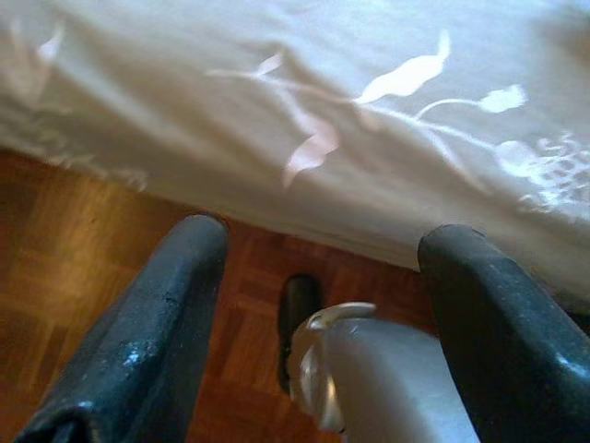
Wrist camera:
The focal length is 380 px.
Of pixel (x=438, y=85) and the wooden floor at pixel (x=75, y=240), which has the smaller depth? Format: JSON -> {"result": "pixel (x=438, y=85)"}
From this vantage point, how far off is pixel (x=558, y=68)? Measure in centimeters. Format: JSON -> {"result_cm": 22.0}
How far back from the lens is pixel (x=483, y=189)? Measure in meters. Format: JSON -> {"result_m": 0.229}
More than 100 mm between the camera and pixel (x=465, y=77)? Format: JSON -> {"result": true}
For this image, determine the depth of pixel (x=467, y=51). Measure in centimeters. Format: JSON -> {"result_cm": 22.0}
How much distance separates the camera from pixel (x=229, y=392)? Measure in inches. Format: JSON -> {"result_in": 25.5}
